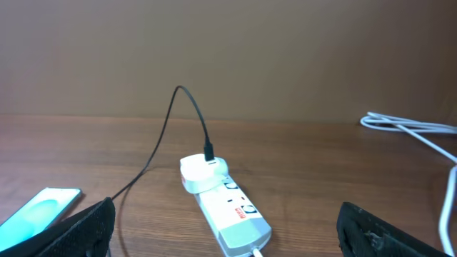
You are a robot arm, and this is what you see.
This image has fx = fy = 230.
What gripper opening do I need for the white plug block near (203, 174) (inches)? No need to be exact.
3 in
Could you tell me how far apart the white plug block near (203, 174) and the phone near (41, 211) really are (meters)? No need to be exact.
0.24 m
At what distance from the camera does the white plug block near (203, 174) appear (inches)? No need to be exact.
13 in
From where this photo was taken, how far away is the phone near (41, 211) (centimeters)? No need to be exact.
33 cm
